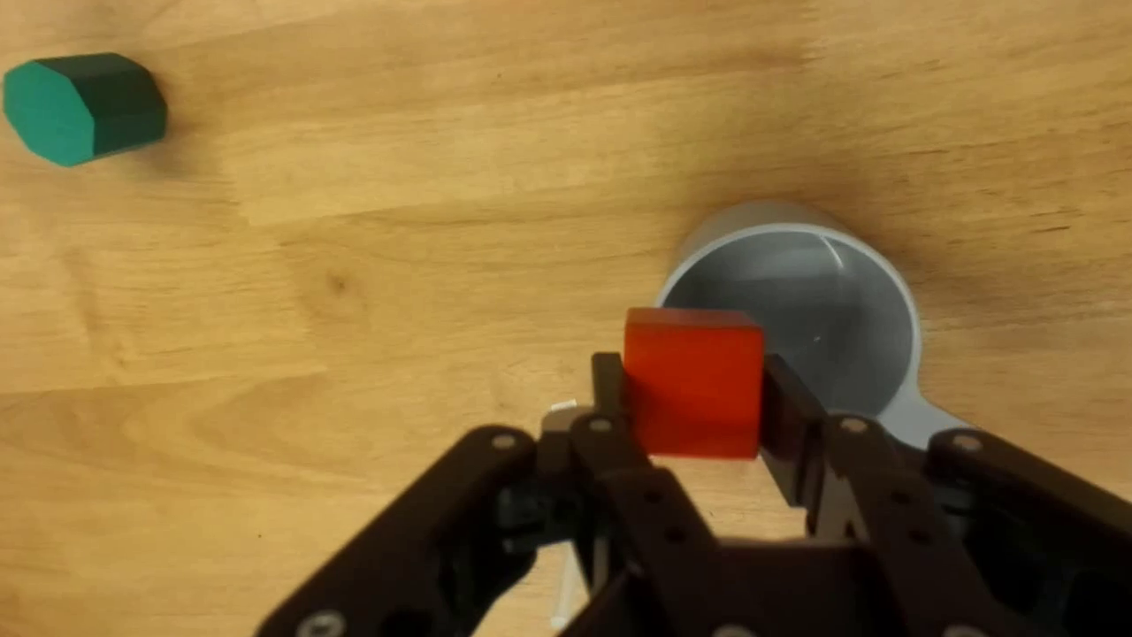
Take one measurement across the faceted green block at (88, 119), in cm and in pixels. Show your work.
Real size ≈ 3.8 cm
Edge pixels: (70, 57), (99, 156)
Size in the image = sqrt((99 - 70)^2 + (156 - 57)^2) = 103 px
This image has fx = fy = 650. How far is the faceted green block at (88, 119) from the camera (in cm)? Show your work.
Depth = focal length * real size / size in the image = 650 * 3.8 / 103 = 24.0 cm
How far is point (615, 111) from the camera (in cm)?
24.6
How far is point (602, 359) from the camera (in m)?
0.16
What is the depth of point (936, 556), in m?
0.08
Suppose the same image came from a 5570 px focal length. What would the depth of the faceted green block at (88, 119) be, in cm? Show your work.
Depth = focal length * real size / size in the image = 5570 * 3.8 / 103 = 205.5 cm
